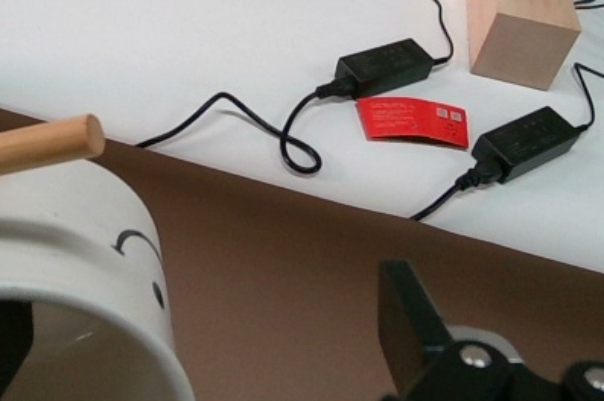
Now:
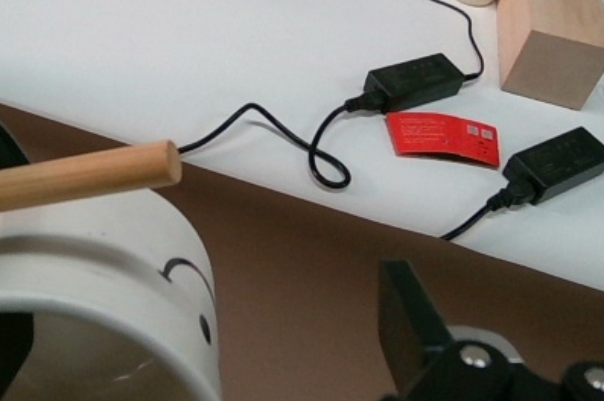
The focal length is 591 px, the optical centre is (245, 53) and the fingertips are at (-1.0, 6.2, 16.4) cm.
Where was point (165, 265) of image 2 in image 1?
[117, 238]
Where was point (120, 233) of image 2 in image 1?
[73, 213]
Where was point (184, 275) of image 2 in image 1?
[136, 246]
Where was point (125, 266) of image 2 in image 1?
[80, 247]
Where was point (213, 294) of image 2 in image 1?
[162, 262]
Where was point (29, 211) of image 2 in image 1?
out of view
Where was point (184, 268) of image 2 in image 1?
[135, 239]
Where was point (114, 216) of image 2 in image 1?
[65, 196]
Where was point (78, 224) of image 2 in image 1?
[30, 206]
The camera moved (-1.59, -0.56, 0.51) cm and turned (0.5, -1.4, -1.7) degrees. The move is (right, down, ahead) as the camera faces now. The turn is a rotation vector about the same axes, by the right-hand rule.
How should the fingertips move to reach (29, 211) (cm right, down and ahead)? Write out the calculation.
Same point in image 1: out of view, so can't triangulate
Depth by eye ≈ 15.7 cm
Right of the camera = (x - centre x) * depth / focal length = (29 - 245) * 15.7 / 591 = -5.7 cm
Down from the camera = (y - centre y) * depth / focal length = (211 - 53) * 15.7 / 591 = 4.2 cm
Offset = (right, down, depth) - fingertips = (-5.7, 4.2, 15.7) - (-1.0, 6.2, 16.4) = (-4.7, -2.0, -0.7) cm
Would the fingertips close on that exact spot? no
